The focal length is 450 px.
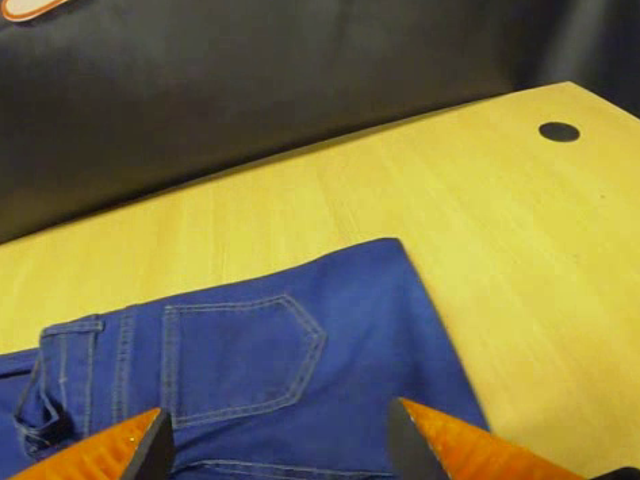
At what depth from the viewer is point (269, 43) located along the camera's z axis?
0.476m

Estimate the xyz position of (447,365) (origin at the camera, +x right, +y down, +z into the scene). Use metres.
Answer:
(0.086, 0.095, 0.270)

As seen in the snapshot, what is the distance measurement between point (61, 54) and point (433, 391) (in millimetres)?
553

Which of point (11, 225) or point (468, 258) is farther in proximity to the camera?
point (11, 225)

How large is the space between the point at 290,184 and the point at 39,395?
39.4cm

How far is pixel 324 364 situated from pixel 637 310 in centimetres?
26.1

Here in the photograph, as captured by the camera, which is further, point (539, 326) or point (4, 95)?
point (4, 95)

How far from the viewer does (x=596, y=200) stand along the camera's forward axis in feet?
1.264

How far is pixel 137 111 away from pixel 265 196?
0.210 metres

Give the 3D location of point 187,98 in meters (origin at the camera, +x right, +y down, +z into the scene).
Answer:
(-0.164, -0.204, 0.501)

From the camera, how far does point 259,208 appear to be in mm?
516

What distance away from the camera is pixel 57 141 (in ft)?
1.609

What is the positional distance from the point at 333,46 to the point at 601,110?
39.8 cm

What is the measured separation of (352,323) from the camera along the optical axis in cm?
31.6

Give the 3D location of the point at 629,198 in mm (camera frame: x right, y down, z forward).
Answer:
(333, -47, 373)

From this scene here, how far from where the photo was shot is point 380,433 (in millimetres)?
242

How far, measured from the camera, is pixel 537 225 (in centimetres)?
38.5

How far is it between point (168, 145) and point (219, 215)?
13.5cm

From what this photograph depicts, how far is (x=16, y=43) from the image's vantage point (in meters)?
0.381

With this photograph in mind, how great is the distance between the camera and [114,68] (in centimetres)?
44.6

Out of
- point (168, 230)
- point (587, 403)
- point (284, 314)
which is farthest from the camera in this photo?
point (168, 230)

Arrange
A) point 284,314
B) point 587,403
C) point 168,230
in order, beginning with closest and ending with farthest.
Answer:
1. point 587,403
2. point 284,314
3. point 168,230

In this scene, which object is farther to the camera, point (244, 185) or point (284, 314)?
point (244, 185)
